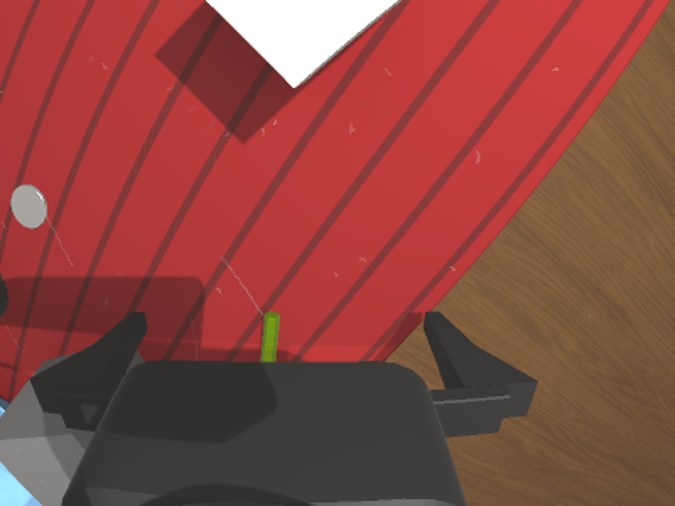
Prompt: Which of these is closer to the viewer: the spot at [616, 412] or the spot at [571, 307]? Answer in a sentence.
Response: Comparing how far the spot at [616, 412] and the spot at [571, 307] are from the camera, the nearer is the spot at [571, 307].

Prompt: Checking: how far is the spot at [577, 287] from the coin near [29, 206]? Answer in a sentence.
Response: Taking depth into account, the spot at [577, 287] and the coin near [29, 206] are 132.2 centimeters apart.

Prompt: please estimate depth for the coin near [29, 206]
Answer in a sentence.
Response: Measured from the camera, the coin near [29, 206] is 15.7 centimeters away.

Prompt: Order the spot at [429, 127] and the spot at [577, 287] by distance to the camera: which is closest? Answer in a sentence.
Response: Of the spot at [429, 127] and the spot at [577, 287], the shallower in depth is the spot at [429, 127].

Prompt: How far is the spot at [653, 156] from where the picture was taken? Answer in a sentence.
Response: The z-distance from the camera to the spot at [653, 156] is 100.8 centimeters.

